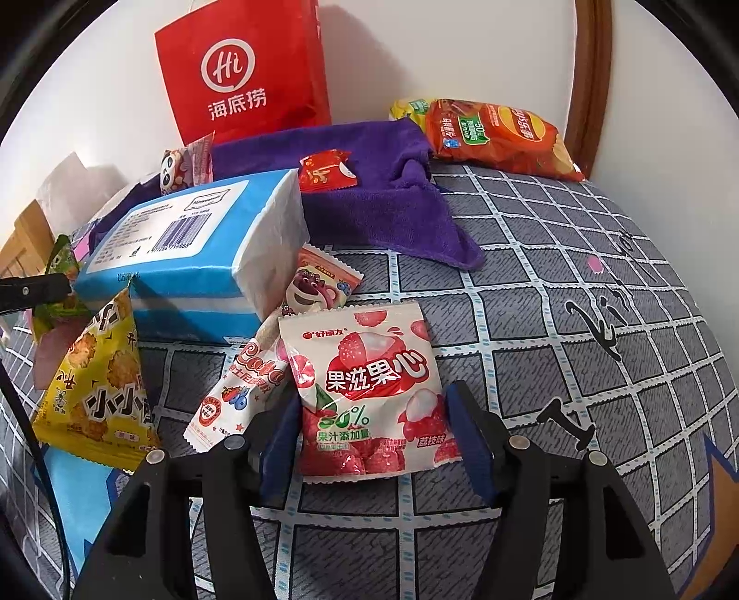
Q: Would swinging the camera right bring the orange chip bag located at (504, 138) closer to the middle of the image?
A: Yes.
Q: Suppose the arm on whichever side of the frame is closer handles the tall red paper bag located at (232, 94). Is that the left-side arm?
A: Yes.
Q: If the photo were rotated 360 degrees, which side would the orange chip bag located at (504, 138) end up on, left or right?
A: Right.
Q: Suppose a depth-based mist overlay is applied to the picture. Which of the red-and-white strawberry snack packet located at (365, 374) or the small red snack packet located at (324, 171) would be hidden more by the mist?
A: The small red snack packet.
